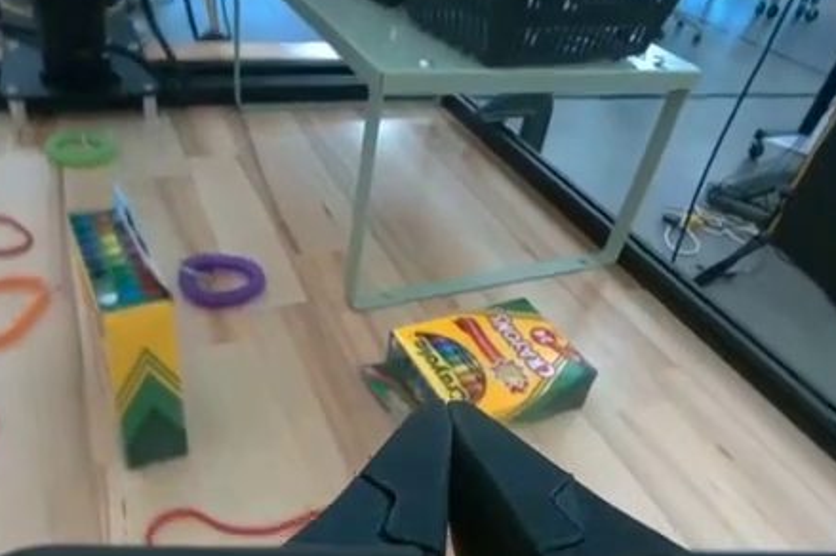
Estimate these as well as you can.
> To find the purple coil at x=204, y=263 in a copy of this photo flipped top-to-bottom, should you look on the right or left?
left
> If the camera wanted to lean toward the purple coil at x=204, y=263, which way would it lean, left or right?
left
